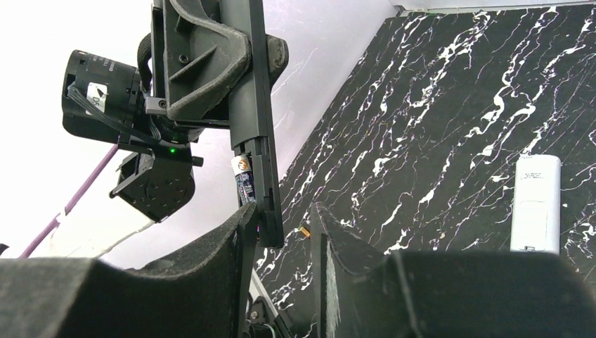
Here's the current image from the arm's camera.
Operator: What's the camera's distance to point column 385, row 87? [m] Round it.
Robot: approx. 0.67 meters
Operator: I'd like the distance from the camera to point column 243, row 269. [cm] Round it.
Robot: approx. 12 centimeters
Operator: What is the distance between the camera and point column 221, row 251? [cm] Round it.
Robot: approx. 8 centimeters
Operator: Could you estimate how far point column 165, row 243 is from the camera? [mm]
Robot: approx. 747 millimeters
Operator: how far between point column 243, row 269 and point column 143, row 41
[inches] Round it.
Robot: approx. 8 inches
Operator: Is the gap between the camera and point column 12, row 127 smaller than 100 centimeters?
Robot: yes
